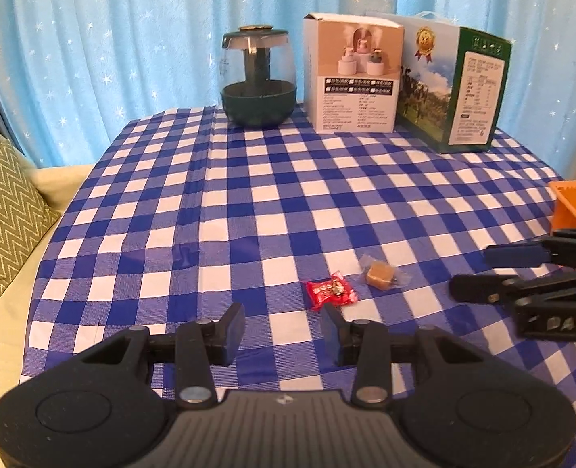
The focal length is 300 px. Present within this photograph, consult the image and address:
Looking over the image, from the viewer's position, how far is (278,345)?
0.675ft

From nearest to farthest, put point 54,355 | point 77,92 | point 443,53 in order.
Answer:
point 54,355, point 443,53, point 77,92

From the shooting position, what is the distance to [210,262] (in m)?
0.261

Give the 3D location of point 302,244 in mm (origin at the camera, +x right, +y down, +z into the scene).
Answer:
(13, 10, 276)

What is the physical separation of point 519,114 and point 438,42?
0.569m

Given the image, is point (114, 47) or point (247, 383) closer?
point (247, 383)

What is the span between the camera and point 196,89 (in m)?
0.715

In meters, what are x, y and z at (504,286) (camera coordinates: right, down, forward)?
(0.123, 0.029, 0.137)

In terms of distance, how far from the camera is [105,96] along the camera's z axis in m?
0.708

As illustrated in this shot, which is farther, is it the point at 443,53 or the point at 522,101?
the point at 522,101

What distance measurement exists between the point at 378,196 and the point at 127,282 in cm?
27.4

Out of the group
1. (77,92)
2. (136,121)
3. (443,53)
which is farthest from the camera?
(77,92)

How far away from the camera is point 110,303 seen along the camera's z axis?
0.740 feet

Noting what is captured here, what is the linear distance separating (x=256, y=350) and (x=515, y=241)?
302 mm

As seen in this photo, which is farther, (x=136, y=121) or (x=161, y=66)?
(x=161, y=66)

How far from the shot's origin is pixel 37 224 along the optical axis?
728mm

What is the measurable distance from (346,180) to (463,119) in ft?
0.741

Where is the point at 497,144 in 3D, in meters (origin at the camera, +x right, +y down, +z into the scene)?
(0.402, -0.171, 0.458)

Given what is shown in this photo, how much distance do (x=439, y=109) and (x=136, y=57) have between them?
0.752 m

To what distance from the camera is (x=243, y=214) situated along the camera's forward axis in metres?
0.306

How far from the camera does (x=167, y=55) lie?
0.644m

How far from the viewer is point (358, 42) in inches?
14.16

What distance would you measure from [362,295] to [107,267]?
236mm
